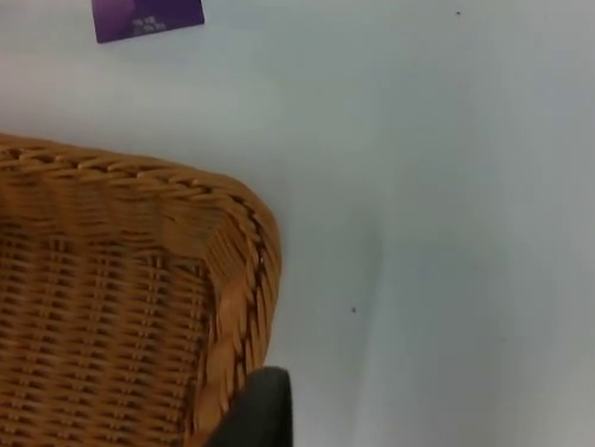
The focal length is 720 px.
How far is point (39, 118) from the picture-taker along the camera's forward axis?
0.392 metres

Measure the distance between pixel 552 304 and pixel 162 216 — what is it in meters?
0.192

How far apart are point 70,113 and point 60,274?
0.284 feet

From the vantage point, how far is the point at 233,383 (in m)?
0.294

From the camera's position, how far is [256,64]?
1.282 feet

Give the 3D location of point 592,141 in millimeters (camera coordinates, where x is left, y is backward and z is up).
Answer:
(-150, -368, 42)

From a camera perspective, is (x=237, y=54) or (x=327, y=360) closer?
(x=327, y=360)

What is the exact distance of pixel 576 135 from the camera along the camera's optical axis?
36.9 cm

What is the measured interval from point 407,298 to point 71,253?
170 mm

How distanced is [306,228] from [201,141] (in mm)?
73

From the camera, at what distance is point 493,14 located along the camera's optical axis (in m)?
0.388

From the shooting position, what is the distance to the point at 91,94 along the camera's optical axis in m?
0.393

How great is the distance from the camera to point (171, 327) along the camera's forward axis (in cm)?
36.0

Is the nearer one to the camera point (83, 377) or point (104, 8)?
point (83, 377)

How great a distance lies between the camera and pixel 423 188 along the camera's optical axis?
0.369m

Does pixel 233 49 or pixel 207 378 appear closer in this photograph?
pixel 207 378

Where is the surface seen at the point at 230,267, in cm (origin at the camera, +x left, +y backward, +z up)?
(3.1, -33.7, -2.0)

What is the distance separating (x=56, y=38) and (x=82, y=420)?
0.202 m

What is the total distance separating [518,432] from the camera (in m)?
0.339

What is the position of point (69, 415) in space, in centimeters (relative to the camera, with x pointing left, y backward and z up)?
(10.9, -35.3, -9.2)

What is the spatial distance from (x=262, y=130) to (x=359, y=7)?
0.285ft
